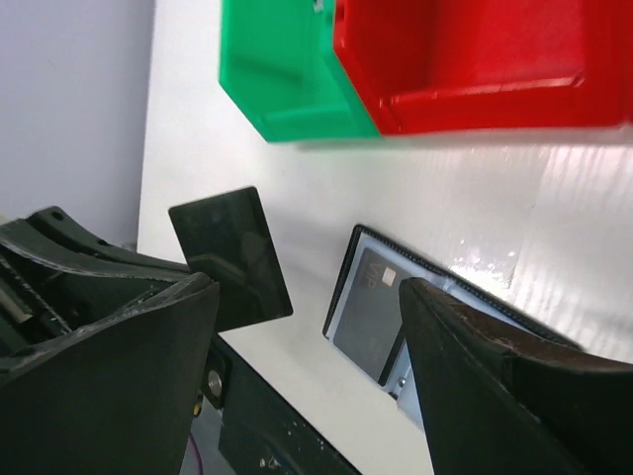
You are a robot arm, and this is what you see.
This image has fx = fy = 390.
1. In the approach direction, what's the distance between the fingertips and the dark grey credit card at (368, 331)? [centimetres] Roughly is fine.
5
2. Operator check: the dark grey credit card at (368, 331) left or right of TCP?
right
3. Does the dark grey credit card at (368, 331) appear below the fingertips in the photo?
yes
